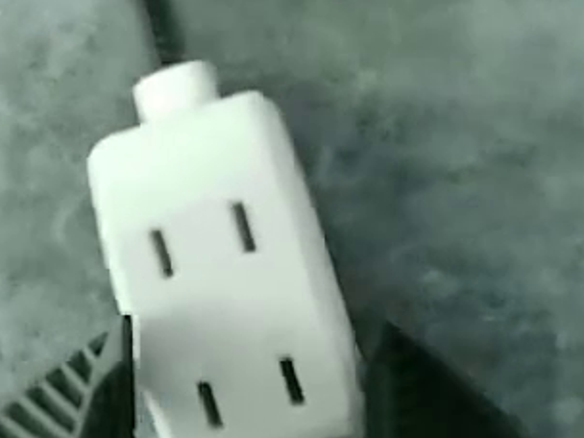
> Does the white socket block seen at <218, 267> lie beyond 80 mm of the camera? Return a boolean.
True
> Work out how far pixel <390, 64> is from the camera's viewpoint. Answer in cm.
13.6 cm
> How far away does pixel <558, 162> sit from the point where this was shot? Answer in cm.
13.4 cm
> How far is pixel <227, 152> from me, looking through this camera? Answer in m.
0.113 m
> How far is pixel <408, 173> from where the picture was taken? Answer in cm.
13.6 cm
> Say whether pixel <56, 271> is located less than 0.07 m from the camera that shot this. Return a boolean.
False
